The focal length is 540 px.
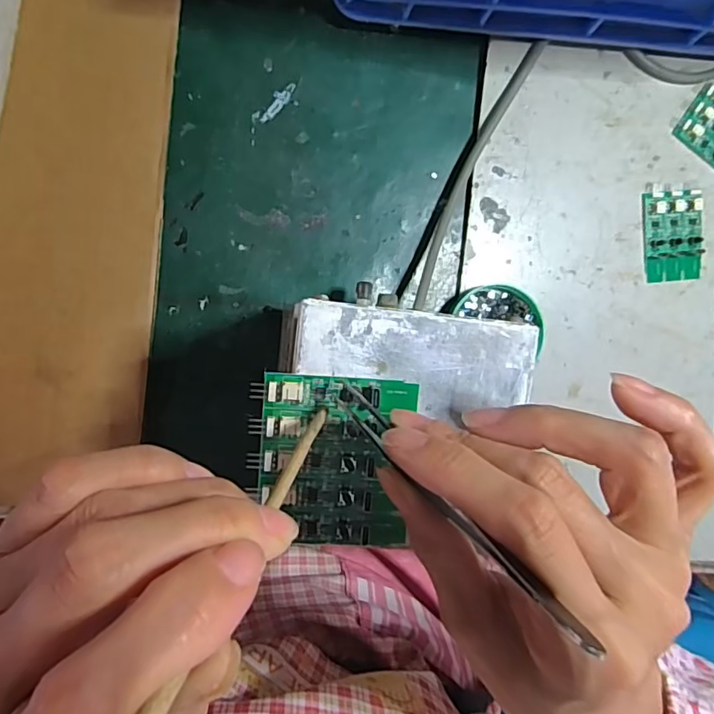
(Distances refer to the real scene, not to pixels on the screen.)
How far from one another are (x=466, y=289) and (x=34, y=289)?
280mm

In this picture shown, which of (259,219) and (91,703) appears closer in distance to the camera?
(91,703)

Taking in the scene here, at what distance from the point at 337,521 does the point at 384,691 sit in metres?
0.120

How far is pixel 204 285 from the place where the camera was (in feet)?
1.150

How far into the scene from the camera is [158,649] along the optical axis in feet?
0.308

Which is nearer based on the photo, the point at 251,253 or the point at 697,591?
the point at 251,253

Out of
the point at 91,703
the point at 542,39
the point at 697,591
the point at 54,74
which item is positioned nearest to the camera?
the point at 91,703

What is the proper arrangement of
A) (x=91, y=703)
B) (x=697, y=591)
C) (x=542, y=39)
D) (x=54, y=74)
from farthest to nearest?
(x=697, y=591) > (x=542, y=39) > (x=54, y=74) > (x=91, y=703)

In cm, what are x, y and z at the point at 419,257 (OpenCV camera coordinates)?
(4.2, -6.8, 37.4)

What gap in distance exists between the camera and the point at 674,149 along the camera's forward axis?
1.306 feet

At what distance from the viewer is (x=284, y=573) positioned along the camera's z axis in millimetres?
468

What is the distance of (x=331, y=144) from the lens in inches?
14.17

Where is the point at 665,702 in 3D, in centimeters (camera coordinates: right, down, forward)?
(11.8, 13.3, 21.9)

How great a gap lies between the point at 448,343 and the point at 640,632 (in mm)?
116

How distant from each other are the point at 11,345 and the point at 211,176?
0.164 m

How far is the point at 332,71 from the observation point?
13.93 inches

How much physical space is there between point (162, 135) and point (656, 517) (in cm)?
32.4

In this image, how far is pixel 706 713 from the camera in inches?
9.12

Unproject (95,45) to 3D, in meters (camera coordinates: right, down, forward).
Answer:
(-0.157, -0.187, 0.313)

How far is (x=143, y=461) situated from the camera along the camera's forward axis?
0.446 ft

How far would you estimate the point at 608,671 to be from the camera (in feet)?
0.474

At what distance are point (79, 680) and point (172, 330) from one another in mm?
279

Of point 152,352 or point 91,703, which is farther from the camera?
point 152,352
